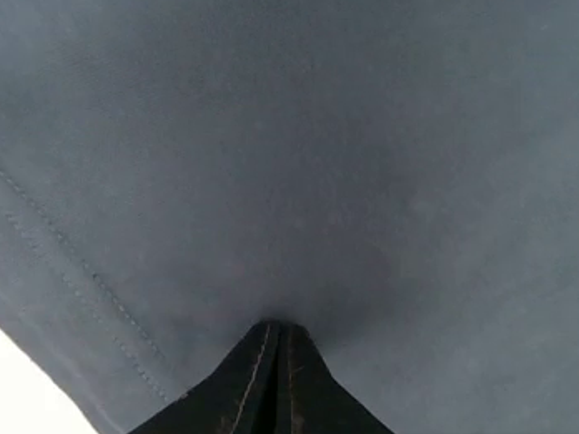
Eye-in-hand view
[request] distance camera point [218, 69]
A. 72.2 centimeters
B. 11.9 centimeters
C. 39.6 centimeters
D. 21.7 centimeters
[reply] B
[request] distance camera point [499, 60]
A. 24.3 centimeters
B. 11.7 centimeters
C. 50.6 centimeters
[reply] B
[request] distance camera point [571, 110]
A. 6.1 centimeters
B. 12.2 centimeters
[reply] B
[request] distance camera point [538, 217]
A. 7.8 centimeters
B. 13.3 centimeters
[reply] B
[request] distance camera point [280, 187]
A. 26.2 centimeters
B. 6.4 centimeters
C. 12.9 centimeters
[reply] C
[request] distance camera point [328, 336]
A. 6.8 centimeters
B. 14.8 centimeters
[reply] B
